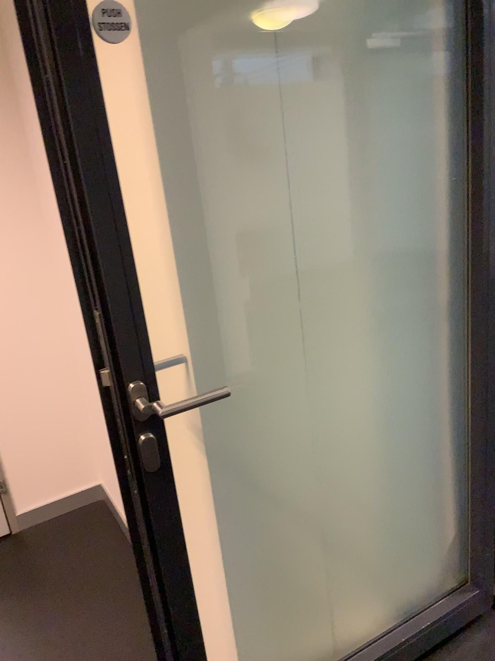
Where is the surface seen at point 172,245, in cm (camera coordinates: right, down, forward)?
(-14, -15, 106)

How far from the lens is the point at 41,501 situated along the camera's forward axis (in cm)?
248

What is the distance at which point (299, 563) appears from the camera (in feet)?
4.54

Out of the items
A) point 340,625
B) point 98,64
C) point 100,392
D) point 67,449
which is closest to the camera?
point 98,64

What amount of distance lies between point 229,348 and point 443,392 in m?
0.71

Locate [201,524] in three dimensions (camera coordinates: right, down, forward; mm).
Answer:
(-105, 467, 1275)

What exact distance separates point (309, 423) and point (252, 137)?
667 mm

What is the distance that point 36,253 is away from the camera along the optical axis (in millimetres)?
2193

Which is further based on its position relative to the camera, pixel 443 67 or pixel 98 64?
pixel 443 67

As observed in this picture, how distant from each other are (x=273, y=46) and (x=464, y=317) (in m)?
0.85

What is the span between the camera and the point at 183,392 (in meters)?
1.17

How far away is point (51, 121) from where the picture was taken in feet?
2.77

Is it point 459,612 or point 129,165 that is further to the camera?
point 459,612

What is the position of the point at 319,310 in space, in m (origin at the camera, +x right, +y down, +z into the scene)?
(0.17, -0.03, 1.27)

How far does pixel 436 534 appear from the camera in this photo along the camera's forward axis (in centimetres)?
164

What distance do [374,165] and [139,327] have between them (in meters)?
0.69

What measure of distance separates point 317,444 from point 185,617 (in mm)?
482

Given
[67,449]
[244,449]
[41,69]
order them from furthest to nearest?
1. [67,449]
2. [244,449]
3. [41,69]

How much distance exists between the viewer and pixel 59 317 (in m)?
2.34

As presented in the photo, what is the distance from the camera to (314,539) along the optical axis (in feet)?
4.58

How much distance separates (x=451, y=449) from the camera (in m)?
1.60

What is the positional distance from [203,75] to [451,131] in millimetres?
640
